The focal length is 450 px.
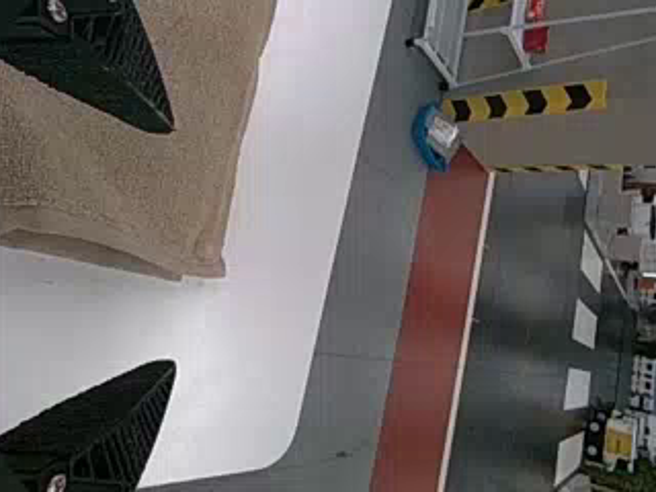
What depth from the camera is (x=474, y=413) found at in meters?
3.133

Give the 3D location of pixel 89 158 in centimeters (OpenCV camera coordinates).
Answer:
(-14.6, -5.4, 28.0)

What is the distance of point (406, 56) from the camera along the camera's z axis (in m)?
2.099

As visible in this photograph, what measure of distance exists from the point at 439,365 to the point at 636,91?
5.650 ft

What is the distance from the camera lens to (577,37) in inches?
78.60

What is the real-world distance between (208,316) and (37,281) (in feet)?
0.424

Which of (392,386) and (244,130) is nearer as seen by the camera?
(244,130)

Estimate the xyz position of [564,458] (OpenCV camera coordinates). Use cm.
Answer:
(323.3, 290.1, 588.0)

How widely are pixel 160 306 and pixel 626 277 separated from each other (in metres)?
11.441

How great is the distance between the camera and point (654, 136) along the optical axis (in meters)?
2.059

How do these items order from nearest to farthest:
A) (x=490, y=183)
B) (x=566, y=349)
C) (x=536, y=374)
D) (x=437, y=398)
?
(x=437, y=398) < (x=490, y=183) < (x=536, y=374) < (x=566, y=349)

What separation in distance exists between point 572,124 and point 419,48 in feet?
2.782

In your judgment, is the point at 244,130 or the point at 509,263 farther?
the point at 509,263

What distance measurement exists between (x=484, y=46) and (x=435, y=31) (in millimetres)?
337

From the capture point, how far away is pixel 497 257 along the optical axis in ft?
10.741

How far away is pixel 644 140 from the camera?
2.104m

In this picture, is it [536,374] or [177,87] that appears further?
[536,374]

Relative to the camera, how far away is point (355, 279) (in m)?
1.889

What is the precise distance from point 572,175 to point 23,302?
5833 millimetres

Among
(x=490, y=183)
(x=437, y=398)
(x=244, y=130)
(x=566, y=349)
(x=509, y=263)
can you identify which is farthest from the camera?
(x=566, y=349)

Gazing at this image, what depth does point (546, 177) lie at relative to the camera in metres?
4.200

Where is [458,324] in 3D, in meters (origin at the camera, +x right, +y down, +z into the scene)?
(0.826, 0.500, 2.783)

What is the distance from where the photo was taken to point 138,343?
13.14 inches
